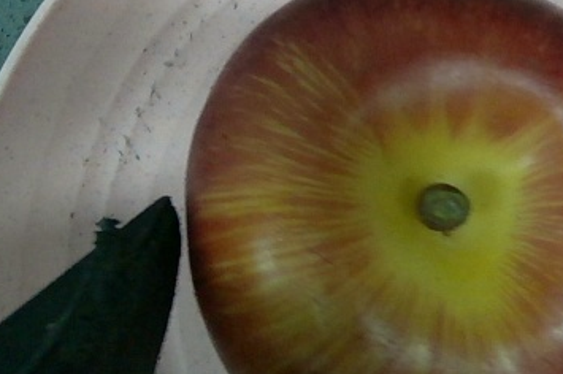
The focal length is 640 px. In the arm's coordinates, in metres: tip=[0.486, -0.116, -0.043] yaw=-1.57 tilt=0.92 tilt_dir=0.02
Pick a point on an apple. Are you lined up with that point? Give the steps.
Apple: pixel (438, 208)
Going straight down, the gripper lands at: (421, 222)
Error right in the image ~ -0.001 m
Error up in the image ~ -0.004 m
Image right, in the arm's axes = (cos(yaw), sin(yaw)) = (cos(-1.57), sin(-1.57)) = (0.001, -1.000)
Image up, in the arm's axes = (-sin(yaw), cos(yaw)) = (1.000, 0.001)
Move = error right * image right + error up * image up = -0.001 * (0.001, -1.000) + (-0.004) * (1.000, 0.001) = (-0.004, 0.001) m
New position = tip + move = (0.486, -0.116) + (-0.004, 0.001) = (0.482, -0.115) m
Distance to move = sqrt((-0.004)**2 + 0.001**2) = 0.004 m
Lined up (within 0.02 m)? 0.004 < 0.02, so yes
